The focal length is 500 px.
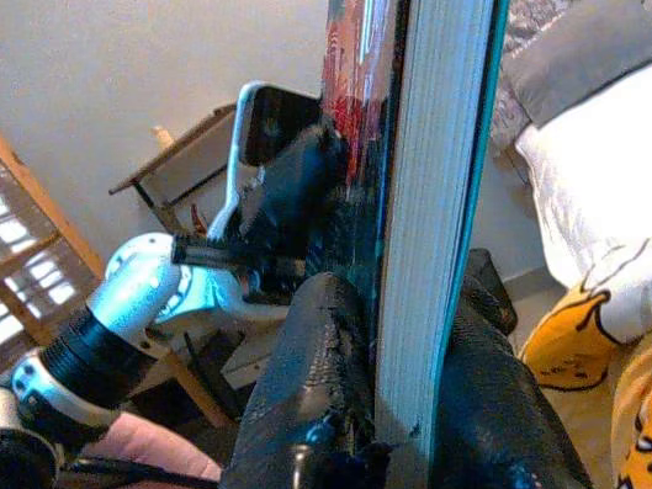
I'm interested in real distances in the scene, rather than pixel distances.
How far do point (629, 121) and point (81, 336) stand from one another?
0.95m

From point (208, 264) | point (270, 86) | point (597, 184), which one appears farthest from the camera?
point (597, 184)

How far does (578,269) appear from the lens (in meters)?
0.71

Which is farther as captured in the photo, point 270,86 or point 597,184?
point 597,184

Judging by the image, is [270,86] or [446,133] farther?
[270,86]

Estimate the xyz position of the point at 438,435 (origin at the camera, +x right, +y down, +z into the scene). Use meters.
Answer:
(0.014, 0.024, 0.063)

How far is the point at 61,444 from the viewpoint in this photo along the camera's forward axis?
0.29 m

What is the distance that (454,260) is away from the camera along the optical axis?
0.06 metres

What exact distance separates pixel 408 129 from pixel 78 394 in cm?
29.4

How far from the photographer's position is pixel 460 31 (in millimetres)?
59

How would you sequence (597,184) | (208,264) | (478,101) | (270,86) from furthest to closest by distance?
(597,184)
(270,86)
(208,264)
(478,101)

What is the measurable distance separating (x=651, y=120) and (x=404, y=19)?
0.98m

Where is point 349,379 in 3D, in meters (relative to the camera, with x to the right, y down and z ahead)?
(0.003, 0.017, 0.061)

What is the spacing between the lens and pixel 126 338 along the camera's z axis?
0.29 metres

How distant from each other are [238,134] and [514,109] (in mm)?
1213

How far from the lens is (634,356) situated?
40.1 cm

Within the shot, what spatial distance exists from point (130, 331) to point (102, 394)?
0.04 metres

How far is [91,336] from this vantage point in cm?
29.2

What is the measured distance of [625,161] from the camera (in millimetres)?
788

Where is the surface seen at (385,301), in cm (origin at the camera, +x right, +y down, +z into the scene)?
(0.8, 0.7, 6.4)

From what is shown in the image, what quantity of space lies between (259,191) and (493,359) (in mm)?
130

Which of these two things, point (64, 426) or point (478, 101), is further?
point (64, 426)

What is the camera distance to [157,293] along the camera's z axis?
0.934 feet
